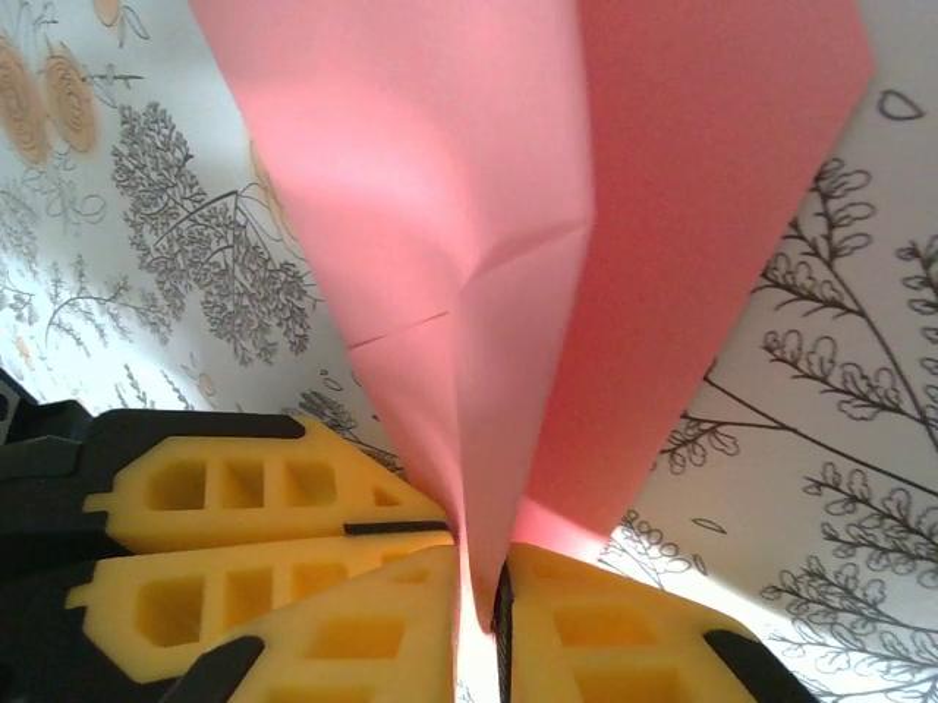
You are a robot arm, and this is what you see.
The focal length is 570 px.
> on the wrist cam picture how far up or down is the paper at (418, 128) from where the fingers aim
up: 2.6in
> How far must the end effector move forward until its tips are level with the paper at (418, 128)?
1.2in
> I need to line up with the paper at (418, 128). How far sideways?
left: 0.4in
